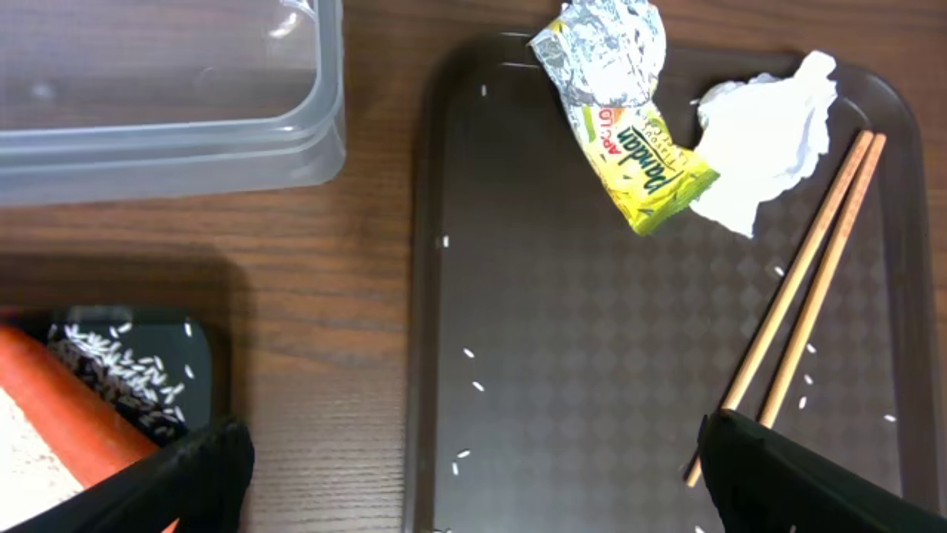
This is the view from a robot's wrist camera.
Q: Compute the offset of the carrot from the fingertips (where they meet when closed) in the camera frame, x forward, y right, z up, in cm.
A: 11.3, -16.5, -4.3
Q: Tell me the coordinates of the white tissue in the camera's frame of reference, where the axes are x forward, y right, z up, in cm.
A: 26.6, 16.0, 8.4
